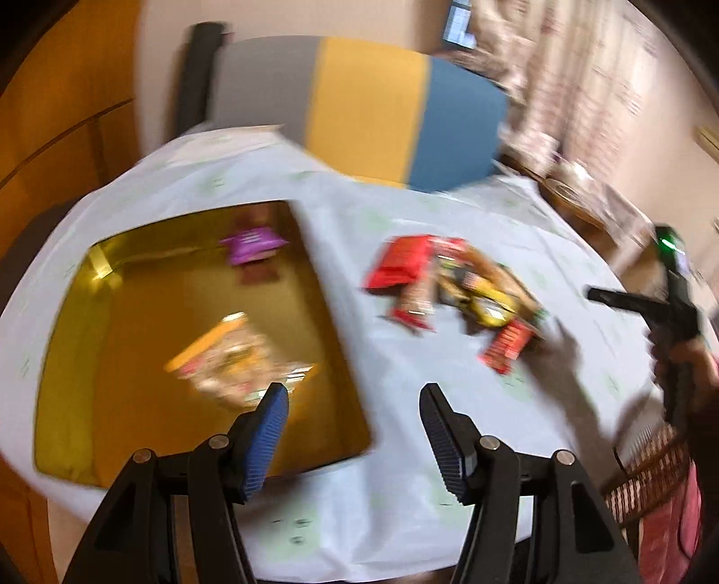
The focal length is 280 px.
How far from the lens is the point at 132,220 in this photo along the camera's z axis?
1.021 ft

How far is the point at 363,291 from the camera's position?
0.290 meters

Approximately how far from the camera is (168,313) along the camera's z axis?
234mm

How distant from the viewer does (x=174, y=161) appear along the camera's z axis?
18.36 inches

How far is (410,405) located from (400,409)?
0.41 inches

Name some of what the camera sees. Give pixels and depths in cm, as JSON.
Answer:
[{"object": "purple packet", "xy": [252, 242], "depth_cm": 26.2}, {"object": "gold tin tray", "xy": [134, 426], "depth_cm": 16.1}]

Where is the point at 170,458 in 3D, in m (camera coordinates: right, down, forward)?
(-0.059, 0.047, 0.065)

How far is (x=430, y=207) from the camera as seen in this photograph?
1.493 feet

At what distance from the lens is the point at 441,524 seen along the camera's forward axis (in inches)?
6.28

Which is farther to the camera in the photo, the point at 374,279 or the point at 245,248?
the point at 374,279

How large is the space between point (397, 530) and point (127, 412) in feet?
0.777

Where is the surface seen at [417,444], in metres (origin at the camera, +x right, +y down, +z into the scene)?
(0.051, 0.104, 0.199)

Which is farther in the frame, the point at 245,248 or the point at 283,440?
the point at 245,248

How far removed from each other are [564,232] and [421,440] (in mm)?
789

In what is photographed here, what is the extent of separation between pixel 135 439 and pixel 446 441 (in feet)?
0.753

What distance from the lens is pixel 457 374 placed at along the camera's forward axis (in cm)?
24.8

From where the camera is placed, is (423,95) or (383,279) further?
(423,95)

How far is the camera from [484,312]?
27.3cm
